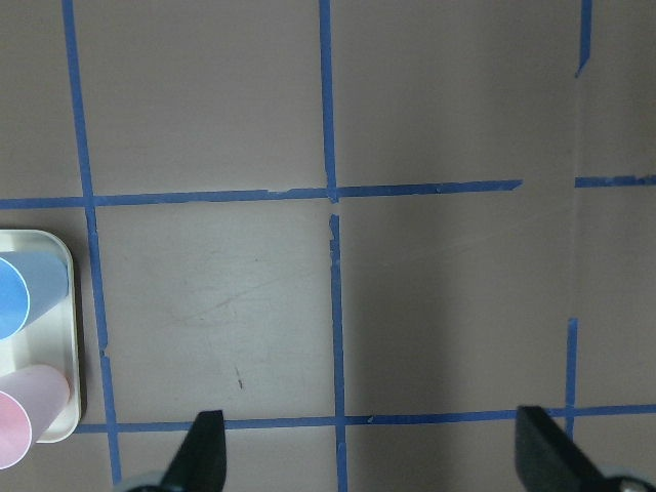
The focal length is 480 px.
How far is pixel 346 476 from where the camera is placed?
1.655ft

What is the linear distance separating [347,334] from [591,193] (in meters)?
0.28

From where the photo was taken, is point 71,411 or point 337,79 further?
point 71,411

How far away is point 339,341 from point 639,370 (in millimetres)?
310

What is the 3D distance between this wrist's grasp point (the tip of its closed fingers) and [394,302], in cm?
32.2

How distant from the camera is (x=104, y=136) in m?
0.45

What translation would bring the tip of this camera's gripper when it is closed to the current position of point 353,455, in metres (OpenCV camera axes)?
(0.011, 0.161, 0.341)

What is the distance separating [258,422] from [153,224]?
0.23 meters

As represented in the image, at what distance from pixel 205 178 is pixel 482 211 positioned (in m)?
0.27

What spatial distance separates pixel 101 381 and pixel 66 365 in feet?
0.13

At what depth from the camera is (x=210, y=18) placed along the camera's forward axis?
439 mm

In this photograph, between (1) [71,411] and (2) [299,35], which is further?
(1) [71,411]

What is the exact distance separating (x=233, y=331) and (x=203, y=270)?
0.07 metres

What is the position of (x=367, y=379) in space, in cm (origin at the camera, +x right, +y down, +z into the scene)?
(3.8, 13.6, 48.9)

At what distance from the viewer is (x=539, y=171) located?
18.06 inches

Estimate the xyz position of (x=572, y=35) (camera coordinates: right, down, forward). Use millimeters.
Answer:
(225, -198, 441)

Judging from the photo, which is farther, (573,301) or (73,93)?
(573,301)

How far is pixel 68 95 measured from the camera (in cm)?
44.9

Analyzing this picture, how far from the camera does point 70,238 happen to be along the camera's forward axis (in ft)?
1.54

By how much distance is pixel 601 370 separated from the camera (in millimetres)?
487

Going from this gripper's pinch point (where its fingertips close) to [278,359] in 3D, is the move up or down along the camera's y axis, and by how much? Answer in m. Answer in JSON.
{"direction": "down", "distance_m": 0.056}

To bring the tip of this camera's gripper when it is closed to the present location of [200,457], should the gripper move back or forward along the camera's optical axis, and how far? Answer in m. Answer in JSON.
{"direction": "back", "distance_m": 0.041}

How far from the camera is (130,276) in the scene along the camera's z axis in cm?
47.4

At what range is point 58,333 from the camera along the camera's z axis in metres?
0.48

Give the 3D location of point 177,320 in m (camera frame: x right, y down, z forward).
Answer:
(-0.155, 0.073, 0.481)
